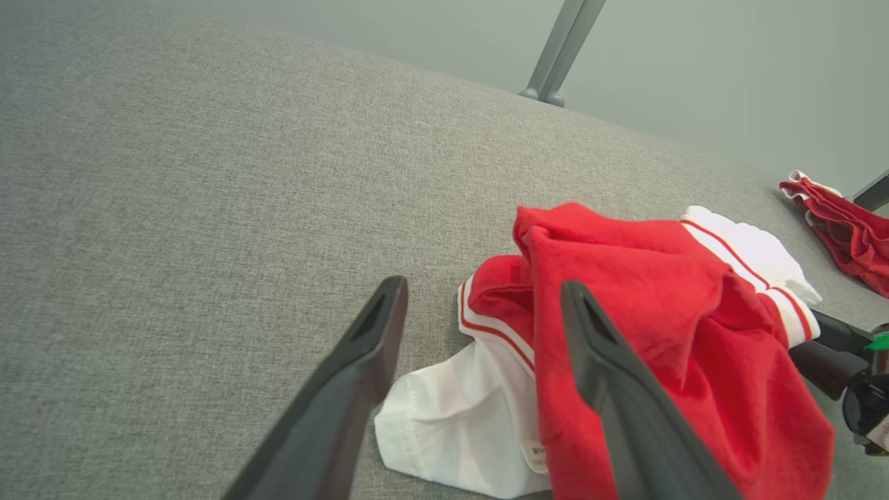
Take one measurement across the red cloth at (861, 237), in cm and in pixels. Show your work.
True size: about 6.4 cm
Opposite edges: (842, 270), (876, 214)
Size in the image = sqrt((876 - 842)^2 + (270 - 214)^2) = 66 px
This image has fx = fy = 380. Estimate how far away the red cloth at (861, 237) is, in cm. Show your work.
Distance = focal length * true size / size in the image = 380 * 6.4 / 66 = 36.8 cm
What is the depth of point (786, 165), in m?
0.89
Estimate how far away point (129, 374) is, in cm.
14.6
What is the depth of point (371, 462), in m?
0.16
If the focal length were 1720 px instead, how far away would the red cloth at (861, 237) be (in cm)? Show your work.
Distance = focal length * true size / size in the image = 1720 * 6.4 / 66 = 166.8 cm
